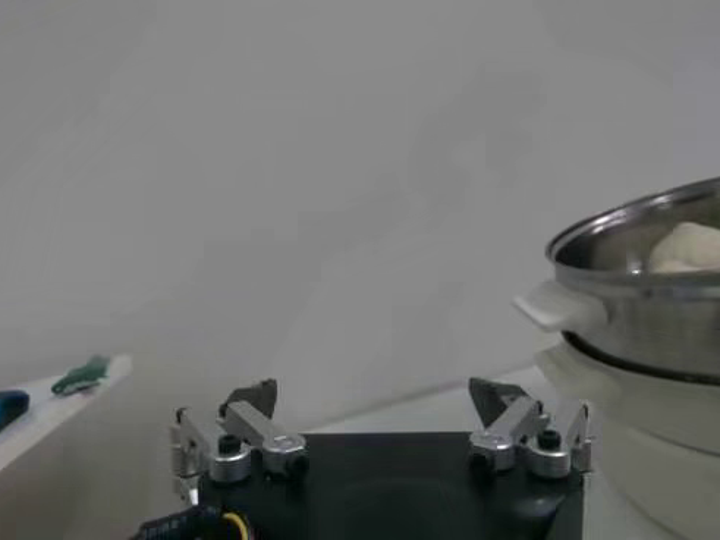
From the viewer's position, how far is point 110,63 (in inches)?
23.30

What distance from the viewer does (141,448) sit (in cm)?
70.1

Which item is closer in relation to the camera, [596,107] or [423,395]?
[596,107]

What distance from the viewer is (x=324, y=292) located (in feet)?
2.208

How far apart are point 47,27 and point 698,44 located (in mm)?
822

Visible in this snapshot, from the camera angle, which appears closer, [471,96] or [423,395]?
[471,96]

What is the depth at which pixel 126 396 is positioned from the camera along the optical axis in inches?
26.83

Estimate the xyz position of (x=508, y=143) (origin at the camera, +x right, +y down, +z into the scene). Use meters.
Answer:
(0.197, -0.169, 0.647)

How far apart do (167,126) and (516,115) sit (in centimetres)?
45.5

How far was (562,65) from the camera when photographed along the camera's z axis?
2.068ft

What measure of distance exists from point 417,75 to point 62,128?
459 millimetres

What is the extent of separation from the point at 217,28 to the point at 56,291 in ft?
1.337

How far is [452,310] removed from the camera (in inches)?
27.26

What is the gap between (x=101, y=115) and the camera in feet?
1.977

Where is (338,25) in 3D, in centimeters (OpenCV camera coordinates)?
(-2.8, -30.6, 60.4)

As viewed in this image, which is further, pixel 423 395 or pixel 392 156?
pixel 423 395

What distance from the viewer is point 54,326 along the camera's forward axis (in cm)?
65.1

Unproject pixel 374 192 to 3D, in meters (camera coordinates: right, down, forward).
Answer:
(0.019, -0.103, 0.649)

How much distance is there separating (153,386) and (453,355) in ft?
1.434

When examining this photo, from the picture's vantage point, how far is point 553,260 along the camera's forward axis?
397 millimetres

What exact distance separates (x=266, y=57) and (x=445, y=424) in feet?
1.704
